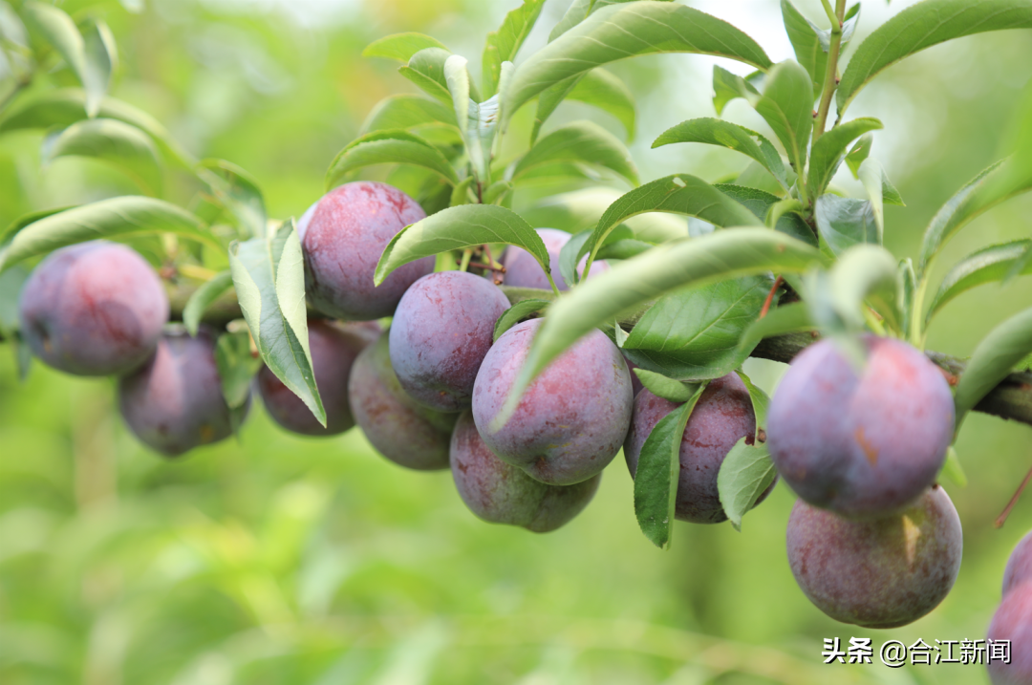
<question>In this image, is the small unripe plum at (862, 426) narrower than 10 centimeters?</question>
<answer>yes</answer>
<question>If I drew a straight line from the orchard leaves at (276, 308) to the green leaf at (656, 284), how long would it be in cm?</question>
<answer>They're about 15.2 centimeters apart.</answer>
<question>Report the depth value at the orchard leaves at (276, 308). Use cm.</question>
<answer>Close to 30.8 centimeters.</answer>
